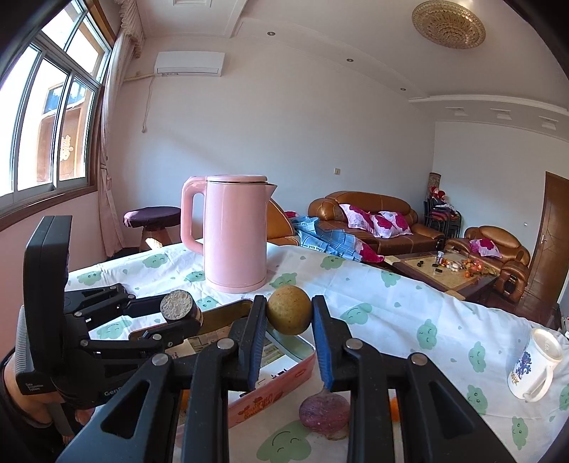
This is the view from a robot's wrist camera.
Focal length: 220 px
> If the round brownish-yellow fruit @ column 289, row 307 and the kettle @ column 234, row 248 were each laid flat in a case, which would need the shorter case, the kettle @ column 234, row 248 or the round brownish-yellow fruit @ column 289, row 307?
Options: the round brownish-yellow fruit | the kettle
the round brownish-yellow fruit
> Which one is the better candidate to cover up the other by being placed over it, the round brownish-yellow fruit @ column 289, row 307 or the kettle @ column 234, row 248?
Options: the kettle | the round brownish-yellow fruit
the kettle
